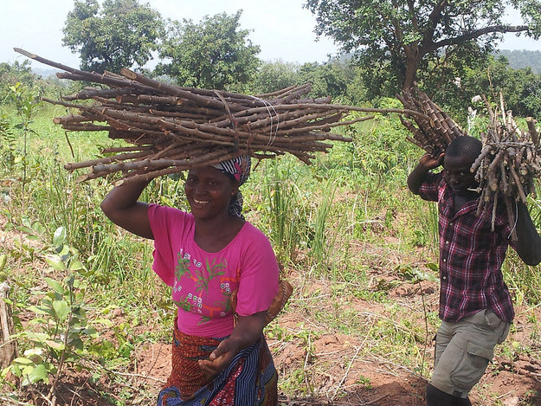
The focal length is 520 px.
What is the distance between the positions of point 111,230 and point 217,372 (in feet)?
9.89

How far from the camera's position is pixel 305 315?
394 centimetres

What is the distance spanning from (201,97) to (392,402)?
7.22 feet

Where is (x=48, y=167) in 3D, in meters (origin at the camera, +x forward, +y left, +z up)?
(5.25, 2.26, 0.36)

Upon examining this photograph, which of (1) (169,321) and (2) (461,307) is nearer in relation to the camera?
(2) (461,307)

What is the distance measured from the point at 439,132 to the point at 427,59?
19497 millimetres

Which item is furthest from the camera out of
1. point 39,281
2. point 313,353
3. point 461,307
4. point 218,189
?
point 39,281

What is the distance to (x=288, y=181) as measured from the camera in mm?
4723

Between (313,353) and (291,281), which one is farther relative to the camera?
(291,281)

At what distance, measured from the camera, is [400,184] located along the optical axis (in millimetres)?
6525

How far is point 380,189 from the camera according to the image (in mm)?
6505

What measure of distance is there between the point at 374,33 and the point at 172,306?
56.8 feet

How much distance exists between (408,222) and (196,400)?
4386mm

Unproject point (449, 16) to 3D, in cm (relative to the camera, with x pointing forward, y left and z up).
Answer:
(1955, -677, 703)

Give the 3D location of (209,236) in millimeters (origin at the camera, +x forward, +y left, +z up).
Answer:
(1840, 215, -120)

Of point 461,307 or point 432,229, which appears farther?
point 432,229

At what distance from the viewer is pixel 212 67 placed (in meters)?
32.0

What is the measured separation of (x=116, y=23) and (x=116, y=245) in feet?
118

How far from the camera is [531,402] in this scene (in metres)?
3.04

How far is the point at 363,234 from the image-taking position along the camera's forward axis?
5.54 metres

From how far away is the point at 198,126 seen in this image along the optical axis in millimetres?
1574

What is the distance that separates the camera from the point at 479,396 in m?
3.07

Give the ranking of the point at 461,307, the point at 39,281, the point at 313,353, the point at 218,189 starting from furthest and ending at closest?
the point at 39,281 → the point at 313,353 → the point at 461,307 → the point at 218,189
